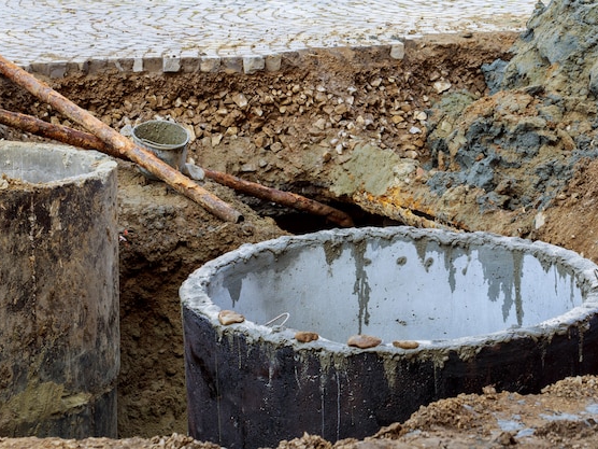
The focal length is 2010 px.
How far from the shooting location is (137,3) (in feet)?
73.6

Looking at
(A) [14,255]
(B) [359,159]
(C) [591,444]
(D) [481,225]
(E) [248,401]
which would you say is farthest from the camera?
(B) [359,159]

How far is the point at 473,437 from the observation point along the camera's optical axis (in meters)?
6.07

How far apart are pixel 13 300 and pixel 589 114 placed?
5.97 metres

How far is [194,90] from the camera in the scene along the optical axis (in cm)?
1600

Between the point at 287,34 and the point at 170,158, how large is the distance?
13.5 ft

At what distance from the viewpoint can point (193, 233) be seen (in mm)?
13753

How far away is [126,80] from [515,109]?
10.7ft

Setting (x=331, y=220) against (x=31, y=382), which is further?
(x=331, y=220)

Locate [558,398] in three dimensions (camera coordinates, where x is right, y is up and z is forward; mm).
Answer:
(873, -585, 6771)

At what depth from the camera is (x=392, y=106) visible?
16.5 meters

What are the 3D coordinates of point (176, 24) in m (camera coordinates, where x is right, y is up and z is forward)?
(-1.19, 1.96, 19.70)

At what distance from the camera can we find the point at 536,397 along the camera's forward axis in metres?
6.85

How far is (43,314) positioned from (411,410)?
277 centimetres

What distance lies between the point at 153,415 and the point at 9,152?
9.54ft

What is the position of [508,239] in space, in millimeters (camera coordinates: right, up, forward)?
(1020, -73, 9830)

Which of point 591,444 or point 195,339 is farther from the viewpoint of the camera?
point 195,339

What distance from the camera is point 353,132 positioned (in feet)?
52.7

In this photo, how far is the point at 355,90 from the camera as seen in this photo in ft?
53.4

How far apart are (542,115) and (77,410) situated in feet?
16.9

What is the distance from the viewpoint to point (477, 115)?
1503cm

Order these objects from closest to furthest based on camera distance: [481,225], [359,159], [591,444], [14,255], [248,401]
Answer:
[591,444]
[248,401]
[14,255]
[481,225]
[359,159]

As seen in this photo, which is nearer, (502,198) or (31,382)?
(31,382)
